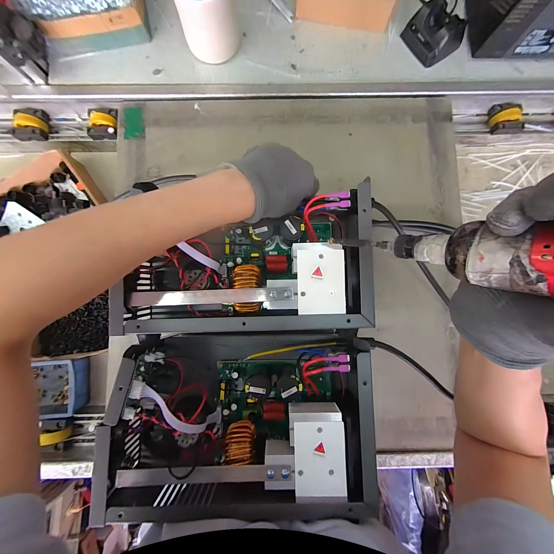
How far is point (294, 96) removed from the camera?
17.88 inches

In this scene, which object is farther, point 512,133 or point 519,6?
point 512,133

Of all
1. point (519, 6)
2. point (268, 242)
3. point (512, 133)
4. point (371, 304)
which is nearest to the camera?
point (371, 304)

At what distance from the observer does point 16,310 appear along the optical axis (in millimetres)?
162

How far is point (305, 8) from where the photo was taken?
0.45m

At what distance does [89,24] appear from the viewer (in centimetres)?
41.5

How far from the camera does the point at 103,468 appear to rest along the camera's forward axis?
24.3 cm

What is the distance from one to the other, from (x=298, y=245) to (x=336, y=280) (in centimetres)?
5.6

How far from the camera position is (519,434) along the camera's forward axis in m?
0.24

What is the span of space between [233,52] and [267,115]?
13.0 cm

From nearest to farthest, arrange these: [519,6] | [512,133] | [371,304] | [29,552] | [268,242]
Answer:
[29,552], [371,304], [268,242], [519,6], [512,133]

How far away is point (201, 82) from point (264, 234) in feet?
1.19

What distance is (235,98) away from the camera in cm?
45.3

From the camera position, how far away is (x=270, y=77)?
0.46 metres

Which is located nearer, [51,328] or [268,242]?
[268,242]

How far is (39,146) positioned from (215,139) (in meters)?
0.36

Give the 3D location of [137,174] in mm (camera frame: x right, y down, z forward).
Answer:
(-242, -177, 437)

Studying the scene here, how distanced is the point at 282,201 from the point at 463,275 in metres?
0.18

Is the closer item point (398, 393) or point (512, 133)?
point (398, 393)

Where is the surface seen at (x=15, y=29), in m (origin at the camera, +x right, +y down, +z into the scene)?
(-0.396, -0.375, 0.383)

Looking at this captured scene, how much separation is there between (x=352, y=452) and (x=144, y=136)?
0.56 meters

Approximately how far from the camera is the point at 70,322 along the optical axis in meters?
0.47

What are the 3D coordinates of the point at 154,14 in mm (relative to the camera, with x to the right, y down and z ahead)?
(-228, -488, 471)
